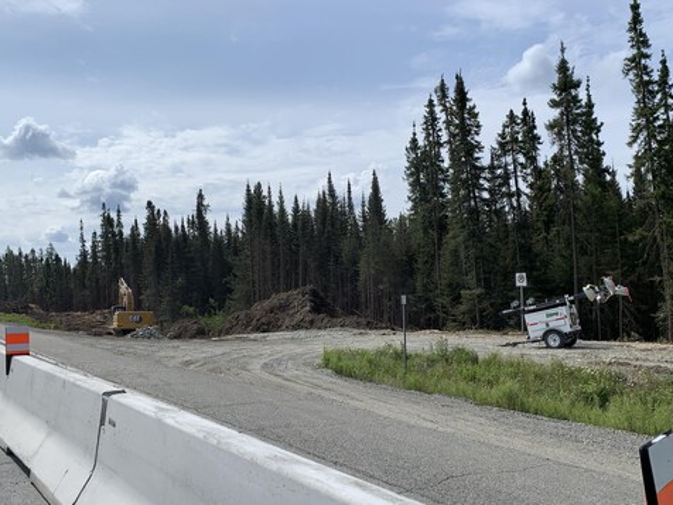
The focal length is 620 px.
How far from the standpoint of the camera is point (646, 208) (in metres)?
42.3

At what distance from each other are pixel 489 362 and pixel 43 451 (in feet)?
47.2

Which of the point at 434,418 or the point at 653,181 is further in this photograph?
the point at 653,181

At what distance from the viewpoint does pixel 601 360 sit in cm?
2035

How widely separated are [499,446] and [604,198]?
50.9 meters

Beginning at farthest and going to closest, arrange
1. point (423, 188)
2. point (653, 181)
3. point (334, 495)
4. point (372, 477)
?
point (423, 188) → point (653, 181) → point (372, 477) → point (334, 495)

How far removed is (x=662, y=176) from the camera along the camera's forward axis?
42.1 metres

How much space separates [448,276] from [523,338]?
3027 centimetres

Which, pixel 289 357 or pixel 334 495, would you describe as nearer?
pixel 334 495

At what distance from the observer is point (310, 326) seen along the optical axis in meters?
41.4

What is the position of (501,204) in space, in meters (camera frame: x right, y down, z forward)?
(17.02, -4.96, 63.02)

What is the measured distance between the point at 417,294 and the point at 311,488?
64.8 meters

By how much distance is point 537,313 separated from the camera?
985 inches

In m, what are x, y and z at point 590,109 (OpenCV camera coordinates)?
(23.62, -13.27, 56.50)

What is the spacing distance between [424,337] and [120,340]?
1597 cm

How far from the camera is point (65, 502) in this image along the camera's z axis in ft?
16.1

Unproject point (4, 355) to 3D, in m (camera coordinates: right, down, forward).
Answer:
(-4.64, 1.45, 8.82)

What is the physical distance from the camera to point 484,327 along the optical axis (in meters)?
55.1

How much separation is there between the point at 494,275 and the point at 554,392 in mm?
44883

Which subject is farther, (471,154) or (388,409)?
(471,154)

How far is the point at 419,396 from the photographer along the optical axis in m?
13.1

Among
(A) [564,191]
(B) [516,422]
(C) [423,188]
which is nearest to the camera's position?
(B) [516,422]

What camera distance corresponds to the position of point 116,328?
147 feet
